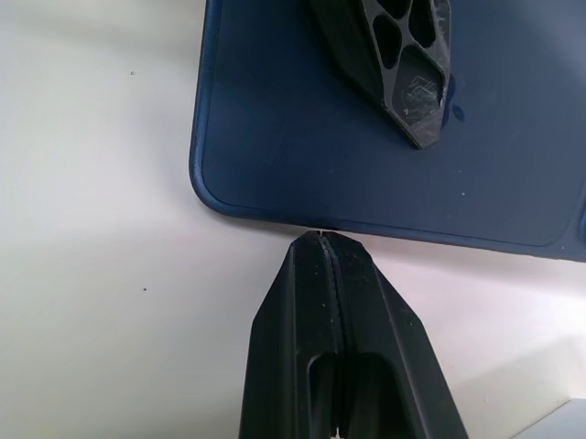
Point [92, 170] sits 0.092 metres from the camera.
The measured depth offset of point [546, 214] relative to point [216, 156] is 0.044 metres.
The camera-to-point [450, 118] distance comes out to 0.108 metres.
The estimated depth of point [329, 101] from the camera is 0.094 metres.
